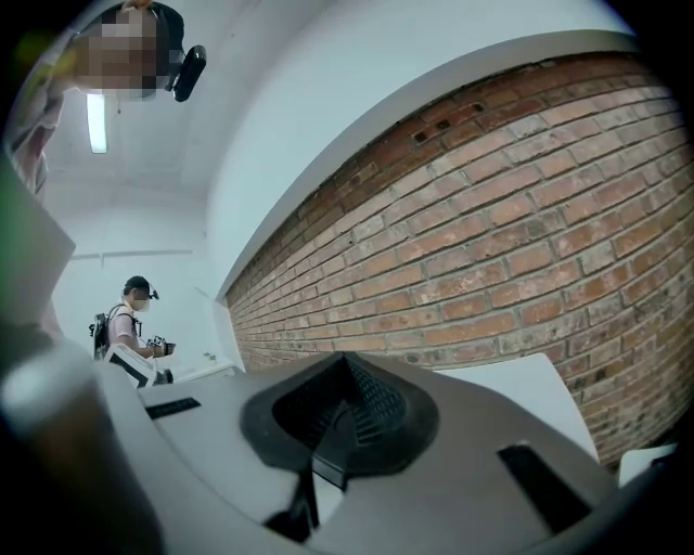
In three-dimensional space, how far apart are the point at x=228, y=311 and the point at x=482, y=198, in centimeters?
Around 236.7 centimeters.
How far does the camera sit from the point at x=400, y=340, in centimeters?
It's roughly 44.4 centimeters from the lens.
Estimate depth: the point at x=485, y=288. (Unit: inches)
About 12.1 inches from the camera.
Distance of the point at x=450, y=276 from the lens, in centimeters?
Looks like 35.6 centimeters.
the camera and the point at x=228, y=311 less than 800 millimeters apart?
Nope.
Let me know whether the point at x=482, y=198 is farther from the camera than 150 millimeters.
Yep.
